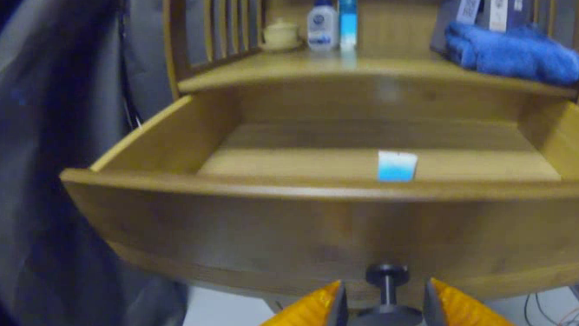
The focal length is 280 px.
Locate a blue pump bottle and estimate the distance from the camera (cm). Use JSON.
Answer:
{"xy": [347, 13], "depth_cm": 49.1}

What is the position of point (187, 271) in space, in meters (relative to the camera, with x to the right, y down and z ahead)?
(-0.091, 0.095, 0.207)

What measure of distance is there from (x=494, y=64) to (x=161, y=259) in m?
0.402

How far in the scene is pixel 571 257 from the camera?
115mm

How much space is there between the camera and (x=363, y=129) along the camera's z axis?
1.369 ft

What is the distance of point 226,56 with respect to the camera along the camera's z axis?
0.471 metres

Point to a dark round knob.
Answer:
(389, 288)

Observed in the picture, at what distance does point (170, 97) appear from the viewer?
2.330 ft

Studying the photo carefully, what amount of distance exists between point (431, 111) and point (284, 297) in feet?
1.215

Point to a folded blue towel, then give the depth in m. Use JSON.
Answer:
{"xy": [516, 52], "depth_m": 0.223}

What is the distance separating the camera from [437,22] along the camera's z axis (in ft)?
1.611

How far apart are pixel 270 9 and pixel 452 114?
19.59 inches

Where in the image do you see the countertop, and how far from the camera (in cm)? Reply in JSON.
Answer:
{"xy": [381, 68], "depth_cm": 30.1}

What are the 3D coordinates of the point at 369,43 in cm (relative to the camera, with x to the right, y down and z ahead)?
(16.0, -31.8, 58.3)

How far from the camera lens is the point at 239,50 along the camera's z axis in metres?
0.522

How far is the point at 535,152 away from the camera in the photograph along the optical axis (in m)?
0.290

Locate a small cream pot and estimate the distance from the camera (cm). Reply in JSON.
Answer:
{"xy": [278, 34], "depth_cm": 52.5}

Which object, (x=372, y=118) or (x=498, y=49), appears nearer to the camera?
(x=498, y=49)

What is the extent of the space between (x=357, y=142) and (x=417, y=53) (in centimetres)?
25.3

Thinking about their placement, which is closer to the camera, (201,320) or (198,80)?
(198,80)

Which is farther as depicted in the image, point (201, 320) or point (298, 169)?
point (201, 320)

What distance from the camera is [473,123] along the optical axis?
38.7 centimetres
